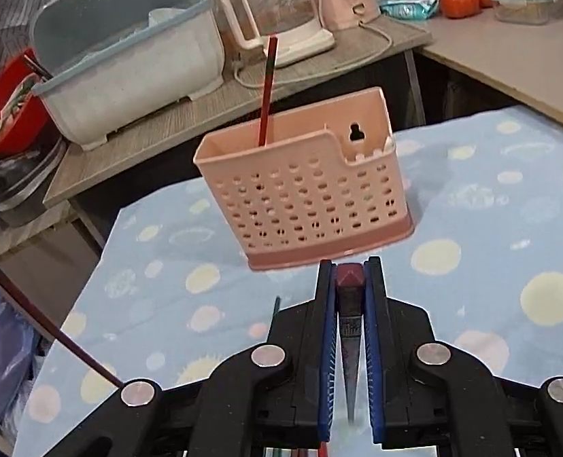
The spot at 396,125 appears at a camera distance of 0.962m.
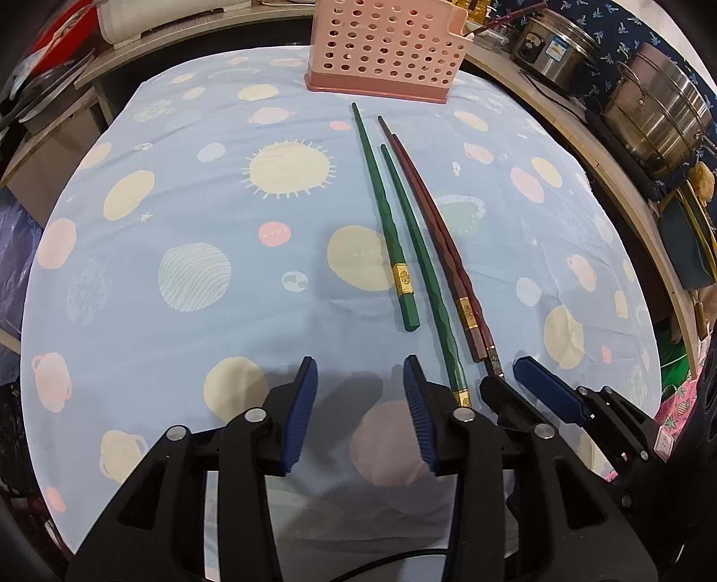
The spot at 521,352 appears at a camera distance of 0.158m.
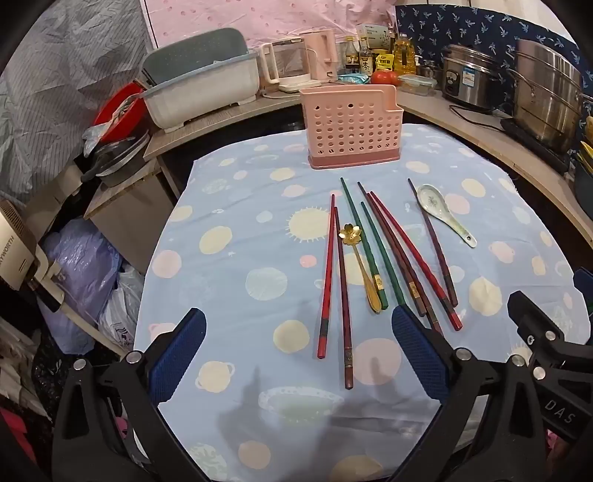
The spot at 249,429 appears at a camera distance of 0.149m.
